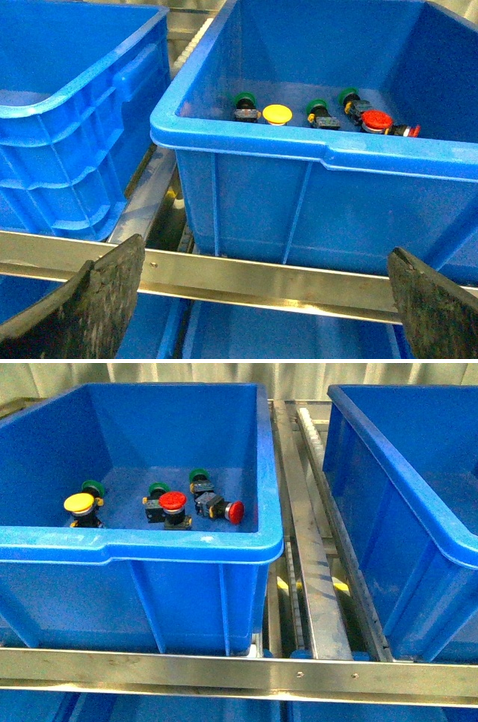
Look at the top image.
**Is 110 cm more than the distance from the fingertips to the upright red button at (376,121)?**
yes

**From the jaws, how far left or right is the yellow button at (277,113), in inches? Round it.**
right 2 in

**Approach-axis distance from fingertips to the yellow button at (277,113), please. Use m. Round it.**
0.37 m

